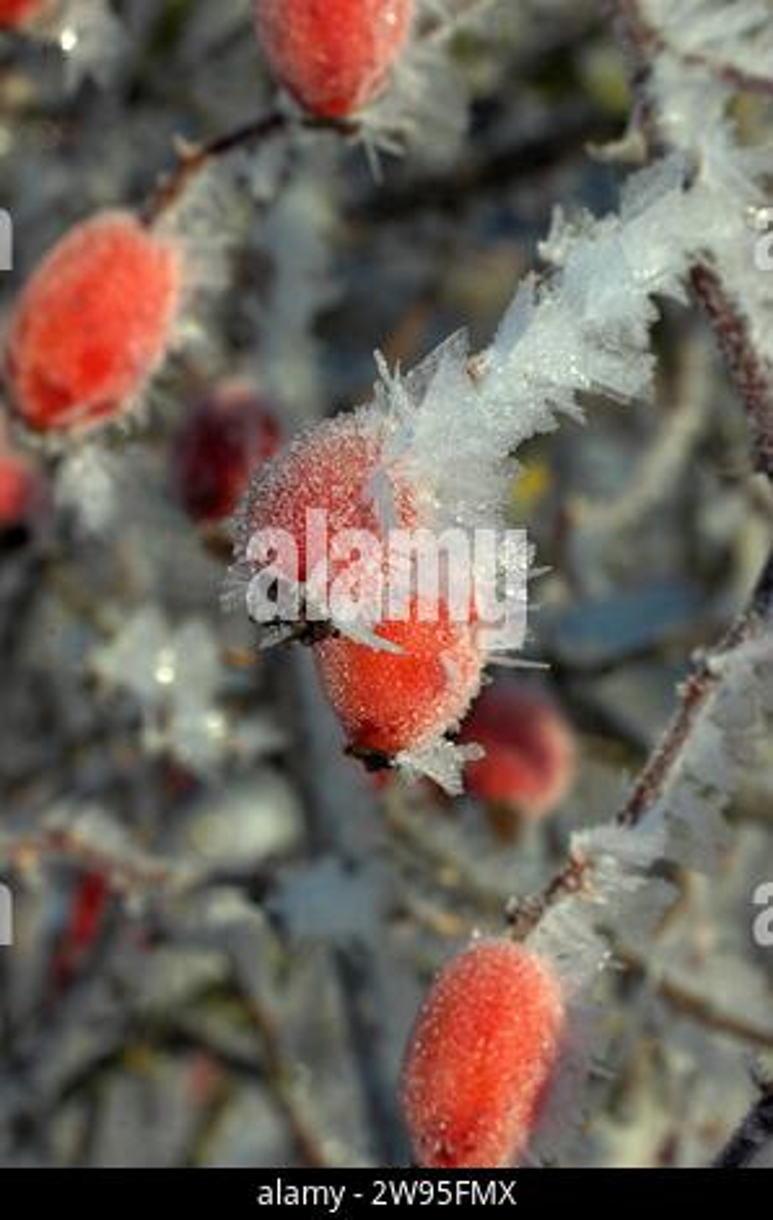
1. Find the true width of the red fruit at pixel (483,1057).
1.2 cm.
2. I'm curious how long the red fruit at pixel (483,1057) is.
1.8 cm.
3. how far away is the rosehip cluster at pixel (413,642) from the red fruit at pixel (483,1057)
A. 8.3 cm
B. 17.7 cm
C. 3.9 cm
C. 3.9 cm
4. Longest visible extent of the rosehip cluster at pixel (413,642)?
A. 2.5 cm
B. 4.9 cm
A. 2.5 cm
